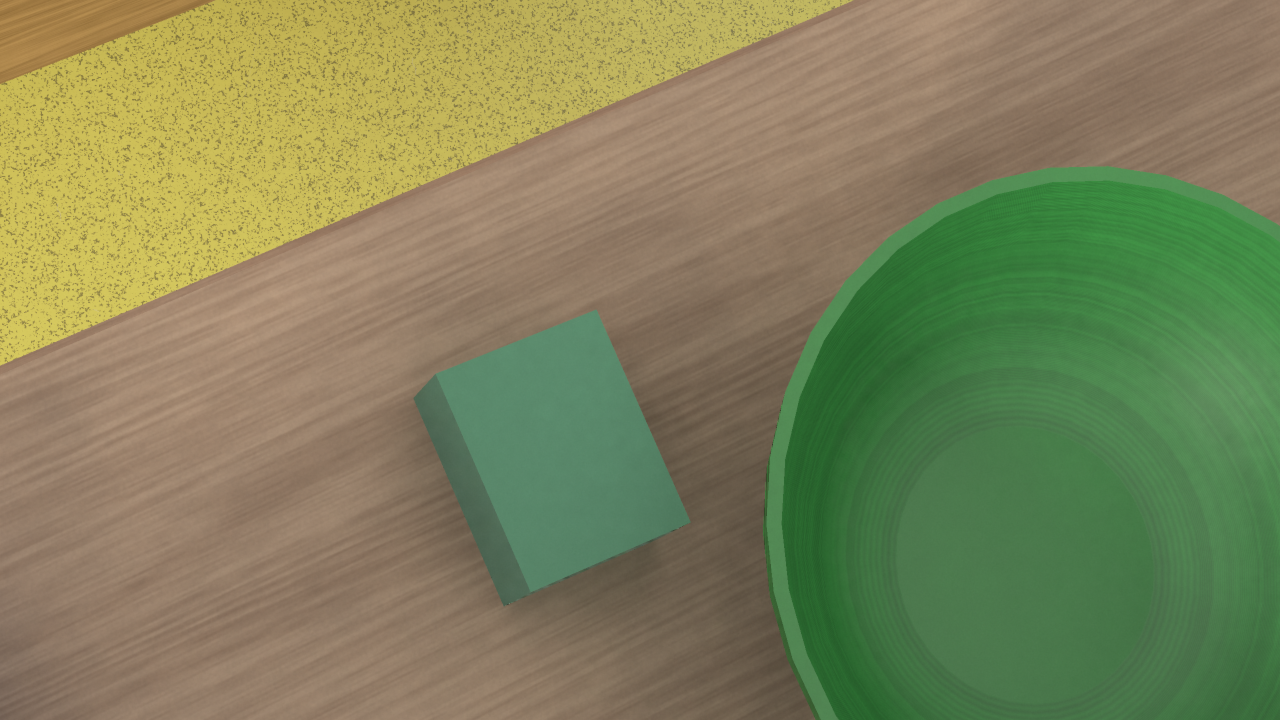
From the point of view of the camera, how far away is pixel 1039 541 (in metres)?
0.529

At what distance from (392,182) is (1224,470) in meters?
0.955

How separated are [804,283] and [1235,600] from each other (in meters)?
0.115

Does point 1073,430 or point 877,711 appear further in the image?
point 1073,430

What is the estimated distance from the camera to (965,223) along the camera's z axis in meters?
0.495

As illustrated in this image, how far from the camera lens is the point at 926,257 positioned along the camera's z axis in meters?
0.499

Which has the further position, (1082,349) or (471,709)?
(1082,349)

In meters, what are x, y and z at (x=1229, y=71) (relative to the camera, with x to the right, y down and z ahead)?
(0.136, -0.067, 0.570)

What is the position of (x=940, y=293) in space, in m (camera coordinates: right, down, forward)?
(0.062, -0.014, 0.513)

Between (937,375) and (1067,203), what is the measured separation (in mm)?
48

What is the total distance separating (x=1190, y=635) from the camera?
532mm

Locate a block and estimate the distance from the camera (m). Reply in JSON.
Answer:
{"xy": [549, 456], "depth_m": 0.483}

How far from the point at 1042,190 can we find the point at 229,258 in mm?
966

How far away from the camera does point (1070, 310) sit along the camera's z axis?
52.8 centimetres

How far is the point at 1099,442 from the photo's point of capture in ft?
1.763

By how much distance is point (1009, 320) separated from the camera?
52.6 centimetres

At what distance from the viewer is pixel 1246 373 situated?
1.733 feet
